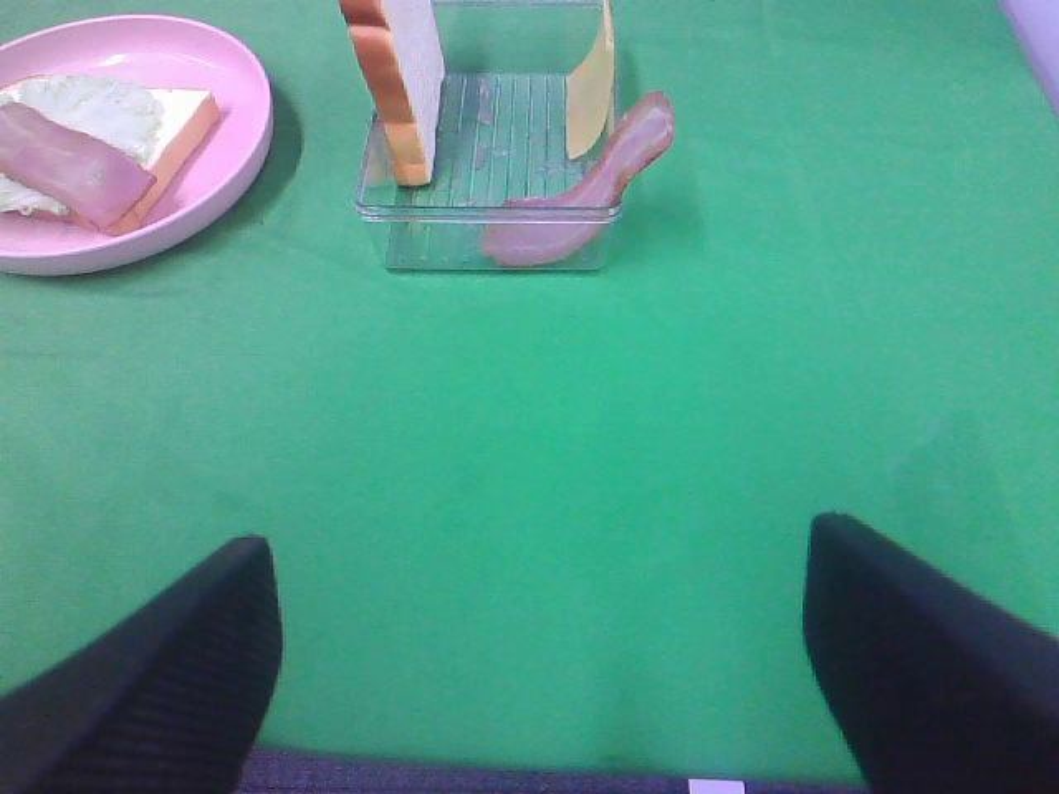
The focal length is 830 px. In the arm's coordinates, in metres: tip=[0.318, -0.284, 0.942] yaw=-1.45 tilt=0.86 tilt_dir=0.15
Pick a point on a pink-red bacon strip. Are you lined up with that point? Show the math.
Pink-red bacon strip: pixel (53, 157)
Going straight down, the gripper lands at: (530, 728)
Gap right in the image: about -0.247 m
Gap up in the image: about 0.277 m
Image right, in the arm's axes = (cos(yaw), sin(yaw)) = (cos(-1.45), sin(-1.45)) = (0.121, -0.993)
Image up, in the arm's axes = (-sin(yaw), cos(yaw)) = (0.993, 0.121)
Move = gap right * image right + gap up * image up = -0.247 * (0.121, -0.993) + 0.277 * (0.993, 0.121) = (0.245, 0.279) m
Goal = tip + move = (0.318, -0.284) + (0.245, 0.279) = (0.563, -0.005) m
Length of the move = sqrt(0.245^2 + 0.279^2) = 0.371 m
Lined up (within 0.02 m)? 0.371 >= 0.02, so no
